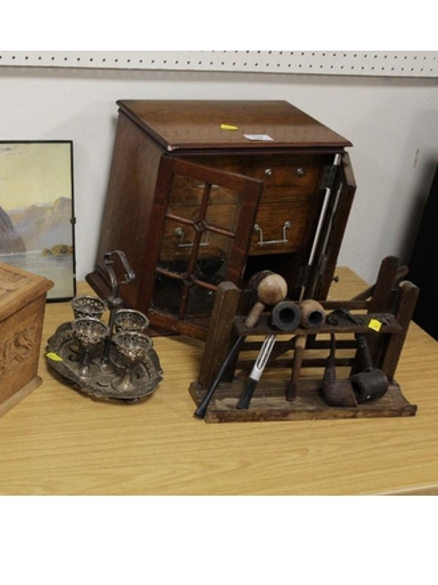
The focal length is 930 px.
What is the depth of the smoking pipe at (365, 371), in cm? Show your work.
Opposite edges: (342, 309), (376, 400)
Physical size ≈ 22.6 cm
Size in pixels = sqrt((376 - 342)^2 + (400 - 309)^2) = 97 px
Distance = focal length * physical size / size in pixels = 930 * 22.6 / 97 = 216.7 cm
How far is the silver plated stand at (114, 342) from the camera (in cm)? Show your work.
Opposite edges: (113, 250), (112, 401)
Physical size ≈ 34.7 cm
Size in pixels = sqrt((113 - 112)^2 + (401 - 250)^2) = 151 px
Distance = focal length * physical size / size in pixels = 930 * 34.7 / 151 = 213.7 cm
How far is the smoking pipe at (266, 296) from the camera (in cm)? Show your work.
Opposite edges: (263, 270), (253, 327)
Physical size ≈ 12.9 cm
Size in pixels = sqrt((263 - 253)^2 + (327 - 270)^2) = 58 px
Distance = focal length * physical size / size in pixels = 930 * 12.9 / 58 = 206.8 cm
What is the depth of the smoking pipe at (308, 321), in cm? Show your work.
Opposite edges: (308, 299), (293, 400)
Physical size ≈ 22.9 cm
Size in pixels = sqrt((308 - 293)^2 + (400 - 299)^2) = 102 px
Distance = focal length * physical size / size in pixels = 930 * 22.9 / 102 = 208.8 cm
